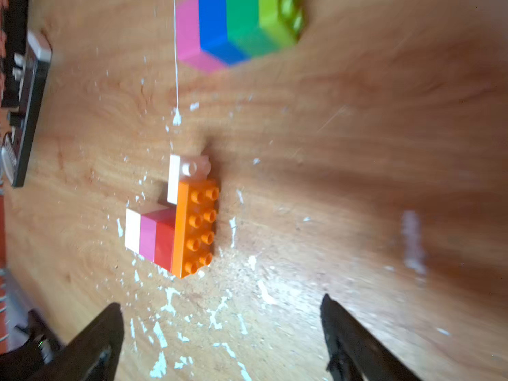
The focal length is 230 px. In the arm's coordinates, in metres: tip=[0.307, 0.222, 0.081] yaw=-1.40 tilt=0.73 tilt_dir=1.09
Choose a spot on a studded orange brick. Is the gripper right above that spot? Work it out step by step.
Studded orange brick: at (196, 193)
Spot straight below the gripper: (283, 262)
Offset right in the picture ~ -0.050 m
Offset up in the picture ~ 0.041 m
Picture right, in the arm's axes = (cos(yaw), sin(yaw)) = (cos(-1.40), sin(-1.40)) = (0.170, -0.985)
Picture up, in the arm's axes = (-sin(yaw), cos(yaw)) = (0.985, 0.170)
Move = offset right * picture right + offset up * picture up = -0.050 * (0.170, -0.985) + 0.041 * (0.985, 0.170) = (0.032, 0.056) m
Target = tip + move = (0.307, 0.222) + (0.032, 0.056) = (0.339, 0.278) m
Distance to move = sqrt(0.032**2 + 0.056**2) = 0.064 m
Lined up (within 0.02 m)? 0.064 >= 0.02, so no
